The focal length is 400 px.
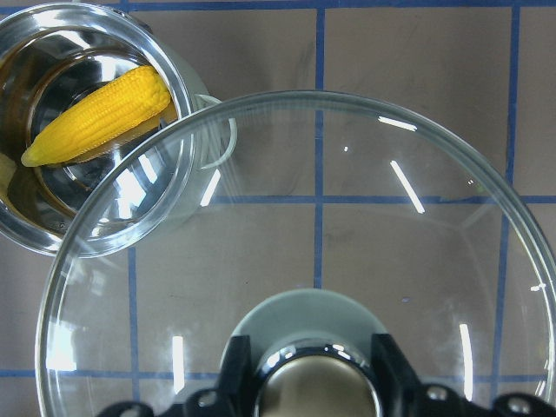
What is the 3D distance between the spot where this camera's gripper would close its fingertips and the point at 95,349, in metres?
0.114

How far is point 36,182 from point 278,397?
42.7 cm

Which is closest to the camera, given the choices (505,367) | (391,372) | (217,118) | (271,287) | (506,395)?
(506,395)

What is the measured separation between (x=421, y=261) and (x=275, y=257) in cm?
17.5

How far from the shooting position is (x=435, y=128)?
0.185 meters

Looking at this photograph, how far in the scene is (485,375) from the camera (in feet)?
1.815

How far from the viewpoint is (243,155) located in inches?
17.77

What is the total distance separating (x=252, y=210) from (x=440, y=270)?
0.233m

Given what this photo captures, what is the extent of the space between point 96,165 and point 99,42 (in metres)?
0.137

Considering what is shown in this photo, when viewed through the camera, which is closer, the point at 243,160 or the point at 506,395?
the point at 506,395

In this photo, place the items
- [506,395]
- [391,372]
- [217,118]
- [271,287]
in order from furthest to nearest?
[271,287]
[217,118]
[391,372]
[506,395]

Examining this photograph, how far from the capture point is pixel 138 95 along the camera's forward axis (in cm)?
40.8

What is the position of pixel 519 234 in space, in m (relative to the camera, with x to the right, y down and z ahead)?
(0.109, 0.013, 0.185)

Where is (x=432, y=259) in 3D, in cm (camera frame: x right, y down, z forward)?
(17.6, 6.3, 47.6)

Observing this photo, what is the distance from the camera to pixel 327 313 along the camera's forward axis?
0.149 m

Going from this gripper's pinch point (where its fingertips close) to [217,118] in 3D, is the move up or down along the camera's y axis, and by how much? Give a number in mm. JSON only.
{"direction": "up", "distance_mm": 103}

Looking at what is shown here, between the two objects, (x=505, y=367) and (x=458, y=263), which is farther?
(x=505, y=367)

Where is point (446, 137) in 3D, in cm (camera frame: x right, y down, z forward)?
(7.5, -3.1, 18.4)

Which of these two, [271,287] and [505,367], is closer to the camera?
[271,287]

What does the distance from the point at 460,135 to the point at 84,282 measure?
0.452m

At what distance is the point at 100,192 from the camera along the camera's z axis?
196 millimetres

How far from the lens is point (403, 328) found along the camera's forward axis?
0.486 m

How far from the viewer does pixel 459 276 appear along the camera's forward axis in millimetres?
475

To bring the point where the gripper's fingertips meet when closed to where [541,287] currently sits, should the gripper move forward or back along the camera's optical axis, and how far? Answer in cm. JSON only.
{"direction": "forward", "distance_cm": 3.0}

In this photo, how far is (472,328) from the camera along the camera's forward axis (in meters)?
0.509

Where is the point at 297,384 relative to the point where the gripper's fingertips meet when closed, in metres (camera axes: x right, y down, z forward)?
(-0.006, -0.005, -0.036)

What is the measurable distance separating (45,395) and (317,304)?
0.135 meters
